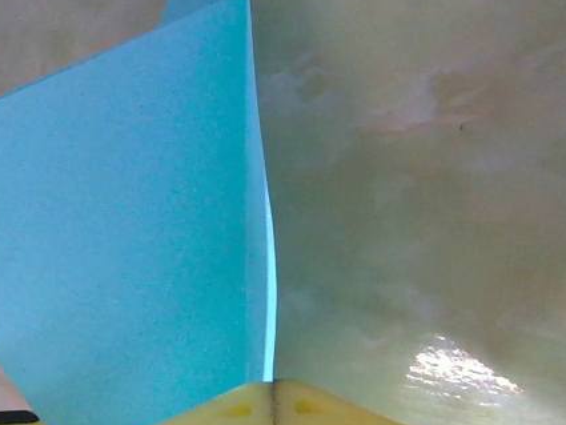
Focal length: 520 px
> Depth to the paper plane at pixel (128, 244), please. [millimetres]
103 millimetres
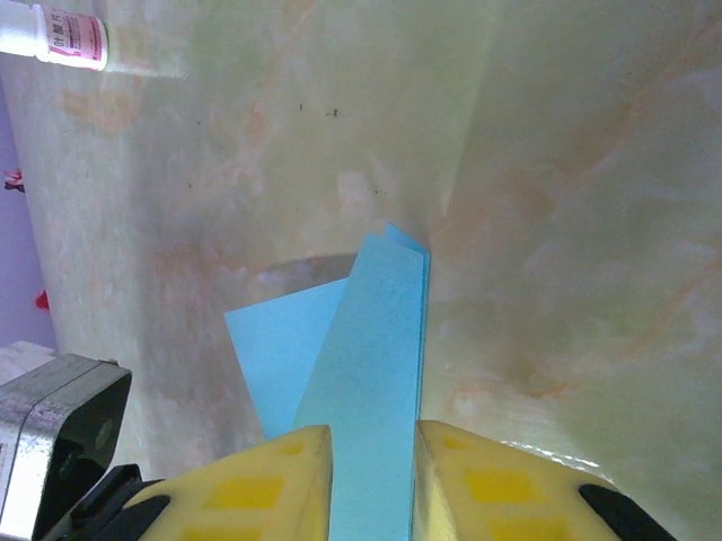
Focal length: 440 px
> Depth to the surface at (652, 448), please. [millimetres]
82 millimetres
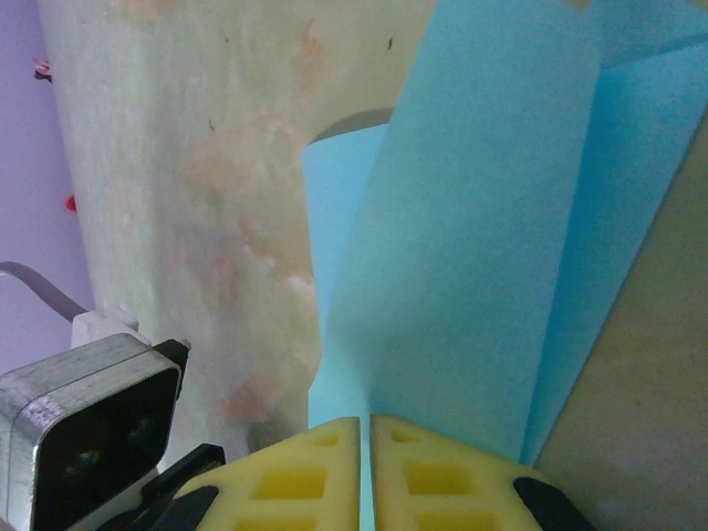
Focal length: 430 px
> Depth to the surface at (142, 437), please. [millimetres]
129 millimetres
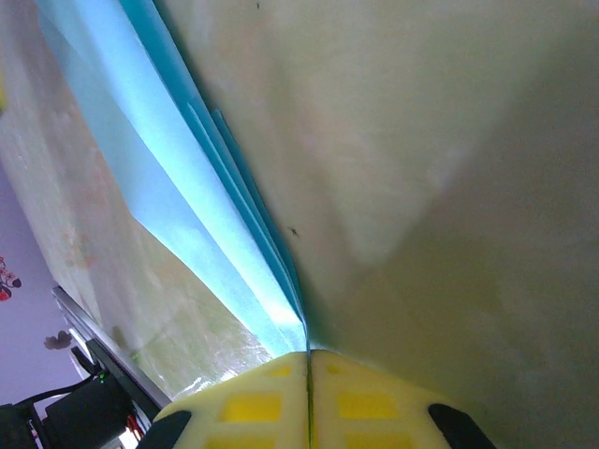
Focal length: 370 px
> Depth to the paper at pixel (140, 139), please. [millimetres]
127 millimetres
